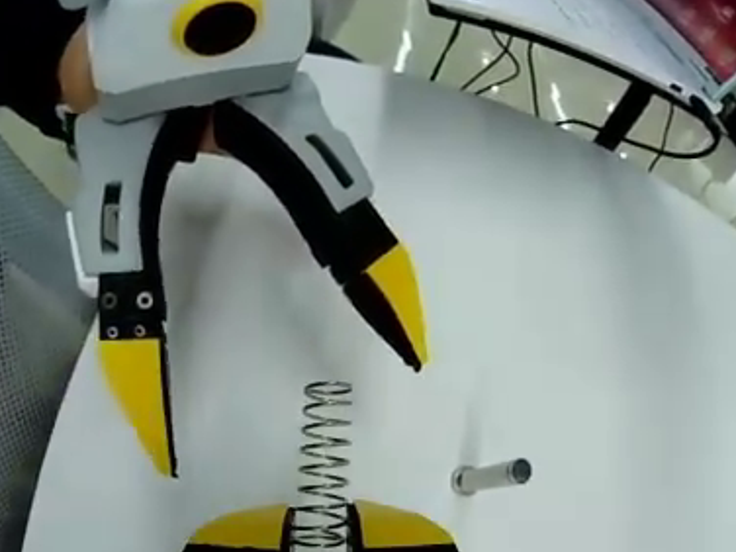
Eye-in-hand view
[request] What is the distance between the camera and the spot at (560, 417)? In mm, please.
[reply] 232 mm
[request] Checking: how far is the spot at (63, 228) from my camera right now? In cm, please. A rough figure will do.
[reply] 19 cm
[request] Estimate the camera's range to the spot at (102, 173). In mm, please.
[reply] 115 mm
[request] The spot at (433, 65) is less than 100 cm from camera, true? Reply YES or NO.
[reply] NO
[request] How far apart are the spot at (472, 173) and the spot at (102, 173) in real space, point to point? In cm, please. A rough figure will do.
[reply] 28 cm
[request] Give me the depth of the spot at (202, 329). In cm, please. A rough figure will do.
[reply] 21 cm
